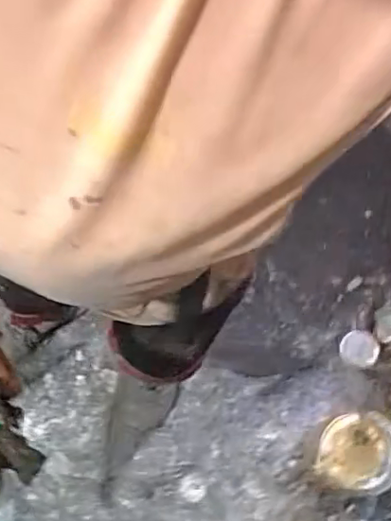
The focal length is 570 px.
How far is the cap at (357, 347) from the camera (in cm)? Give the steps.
Edge pixels: (338, 349), (380, 349)
Real size ~ 10.4 cm
Apparent size = 380 - 338 = 42 px
Depth = focal length * real size / apparent size = 570 * 10.4 / 42 = 141.1 cm
